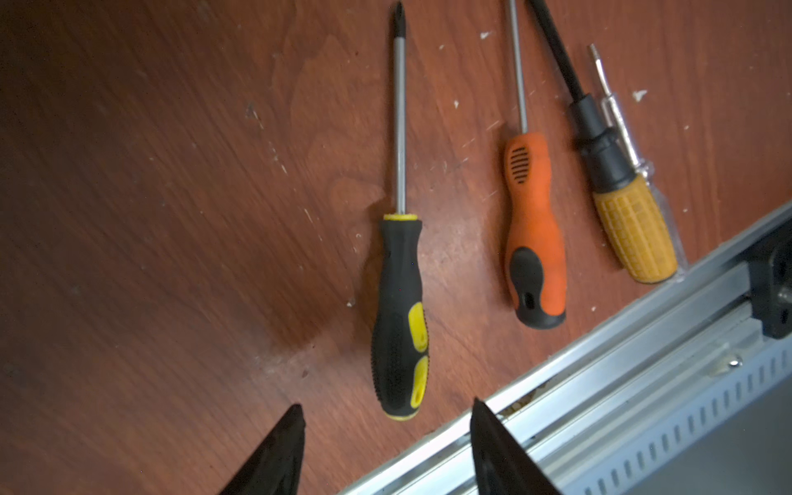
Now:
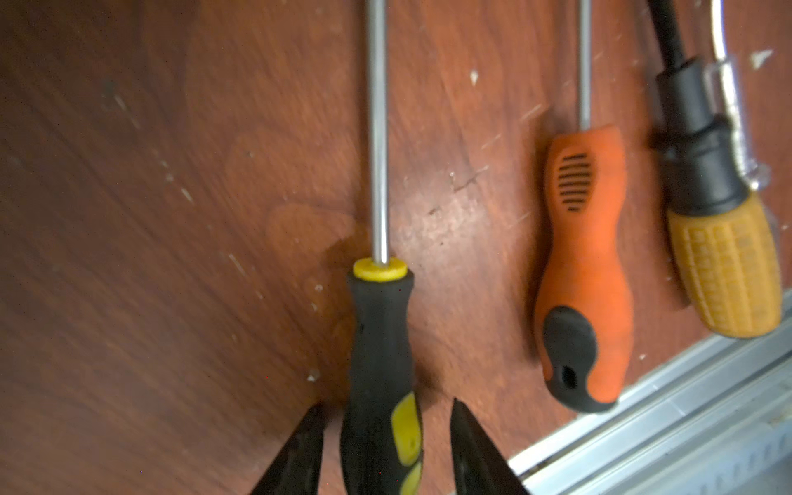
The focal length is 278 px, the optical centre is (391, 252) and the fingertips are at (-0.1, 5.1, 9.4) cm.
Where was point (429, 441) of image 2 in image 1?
[432, 367]
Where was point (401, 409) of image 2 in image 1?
[414, 312]
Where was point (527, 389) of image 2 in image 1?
[506, 329]
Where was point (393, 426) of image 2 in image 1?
[409, 321]
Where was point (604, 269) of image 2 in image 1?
[543, 219]
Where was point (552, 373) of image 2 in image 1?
[518, 301]
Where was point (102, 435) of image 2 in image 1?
[207, 337]
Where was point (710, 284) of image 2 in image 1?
[625, 241]
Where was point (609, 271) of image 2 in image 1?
[546, 220]
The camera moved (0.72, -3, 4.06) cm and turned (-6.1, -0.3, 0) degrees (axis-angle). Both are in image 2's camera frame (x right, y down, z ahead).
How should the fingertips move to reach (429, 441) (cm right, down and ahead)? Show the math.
Match in image 1: (432, 367)
Lens distortion: small
With the camera's turn undone = (432, 367) rotated by (6.1, 0.3, 0) degrees = (432, 334)
Disparity in y = 334 - 441 = -107 px
Pixels from centre = 334 - 252 = 82 px
Depth = (focal length * move down - pixels from centre * move ahead) / disparity = (278 * (-3) - 82 * 4.06) / (-107) = (-834 - 332.92) / (-107) = -1166.92 / (-107) = 10.9 cm
Right of the camera ~ 1.5 cm
Down from the camera ~ 6.9 cm
From the fingertips = (right, down, depth) - fingertips = (1.5, 6.9, 10.9) - (-0.1, 5.1, 9.4) = (1.6, 1.8, 1.5) cm
Between the fingers? no
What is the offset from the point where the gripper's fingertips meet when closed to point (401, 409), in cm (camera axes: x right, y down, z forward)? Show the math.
Match in image 1: (414, 312)
Lens distortion: small
With the camera's turn undone = (414, 312) rotated by (6.1, 0.3, 0) degrees = (415, 282)
Disparity in y = 282 - 409 = -127 px
Pixels from centre = 282 - 252 = 30 px
Depth = (focal length * move down - pixels from centre * move ahead) / disparity = (278 * (-3) - 30 * 4.06) / (-127) = (-834 - 121.8) / (-127) = -955.8 / (-127) = 7.5 cm
Right of the camera ~ 0.3 cm
Down from the camera ~ 4.0 cm
From the fingertips = (right, down, depth) - fingertips = (0.3, 4.0, 7.5) - (-0.1, 5.1, 9.4) = (0.4, -1.1, -1.9) cm
Between the fingers? no
